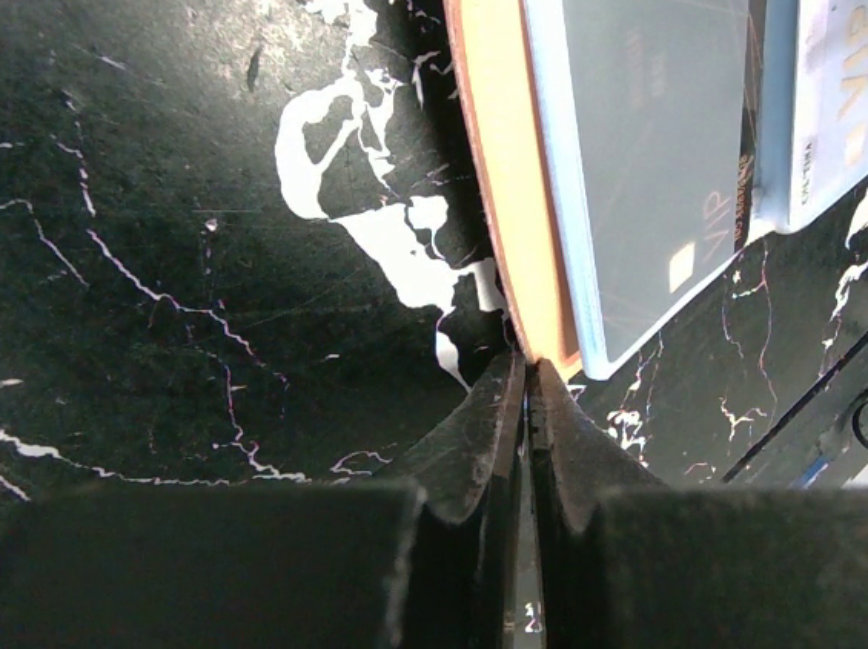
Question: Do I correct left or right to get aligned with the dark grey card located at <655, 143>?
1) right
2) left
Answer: 1

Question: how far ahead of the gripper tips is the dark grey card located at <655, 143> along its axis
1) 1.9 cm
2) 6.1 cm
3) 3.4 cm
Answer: 1

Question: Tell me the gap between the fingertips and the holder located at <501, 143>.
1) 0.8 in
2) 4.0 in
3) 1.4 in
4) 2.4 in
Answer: 4

